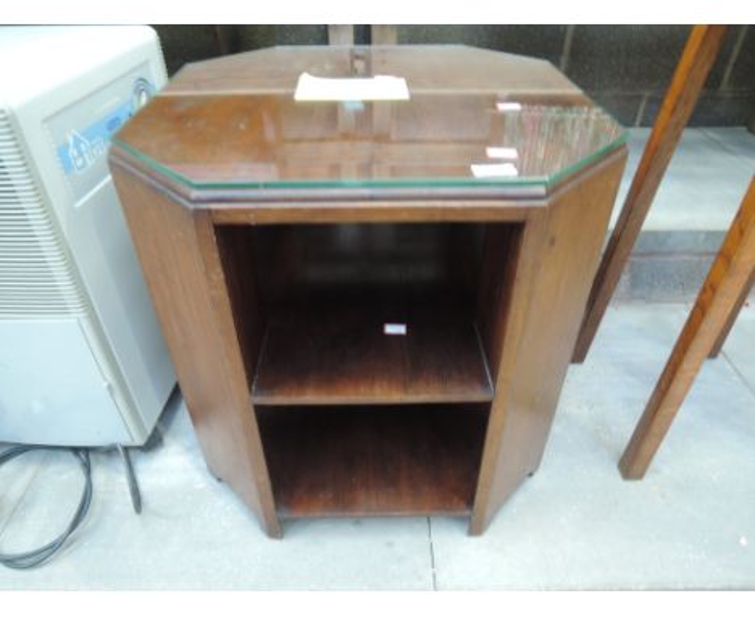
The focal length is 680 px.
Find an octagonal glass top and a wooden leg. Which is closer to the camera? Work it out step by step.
Octagonal glass top: at (370, 118), depth ≈ 82.5 cm
Wooden leg: at (650, 172), depth ≈ 110.9 cm
Depths: 82.5 < 110.9
Answer: octagonal glass top
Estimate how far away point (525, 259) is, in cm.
74.7
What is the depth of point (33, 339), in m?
1.007
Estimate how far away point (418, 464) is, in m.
1.115
